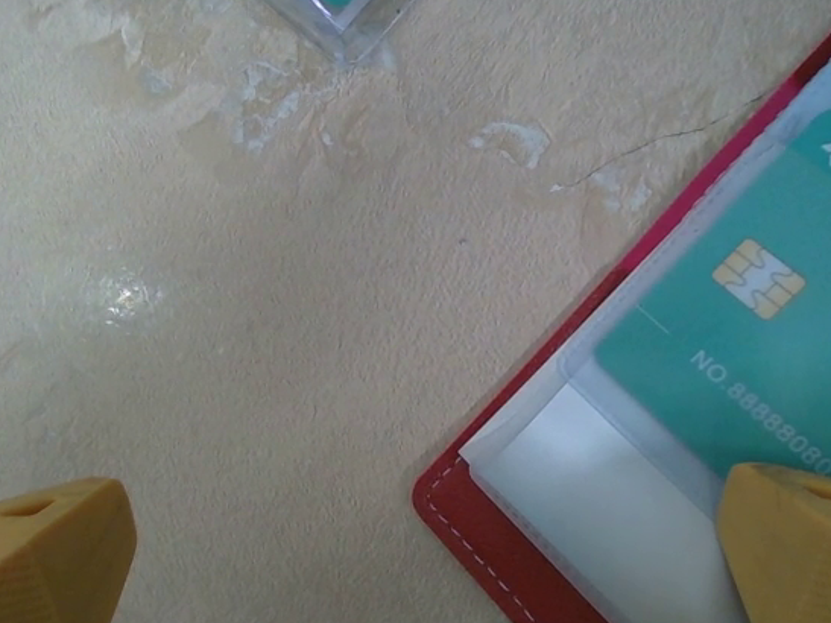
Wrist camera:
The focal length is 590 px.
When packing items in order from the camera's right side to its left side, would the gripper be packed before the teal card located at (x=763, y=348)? no
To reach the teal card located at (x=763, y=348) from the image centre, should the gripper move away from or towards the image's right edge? towards
